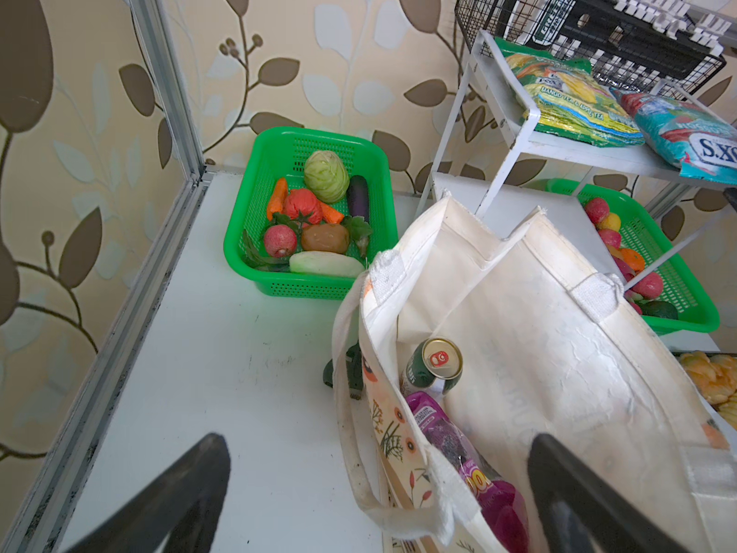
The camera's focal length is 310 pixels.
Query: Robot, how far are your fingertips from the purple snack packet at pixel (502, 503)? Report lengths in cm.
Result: 23.4 centimetres, roughly.
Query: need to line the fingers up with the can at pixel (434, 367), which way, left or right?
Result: For the can at pixel (434, 367), it's right.
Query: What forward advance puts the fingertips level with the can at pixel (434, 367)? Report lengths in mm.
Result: Looks like 232 millimetres.
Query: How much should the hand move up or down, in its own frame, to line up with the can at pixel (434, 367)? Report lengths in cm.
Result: It's 17.7 centimetres down in the gripper's frame.
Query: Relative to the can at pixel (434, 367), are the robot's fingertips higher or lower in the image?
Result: The robot's fingertips are lower in the image.
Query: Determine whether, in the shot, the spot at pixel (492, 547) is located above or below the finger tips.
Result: The spot at pixel (492, 547) appears below the finger tips in the shot.
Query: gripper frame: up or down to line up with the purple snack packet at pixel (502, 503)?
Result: Move the gripper down.
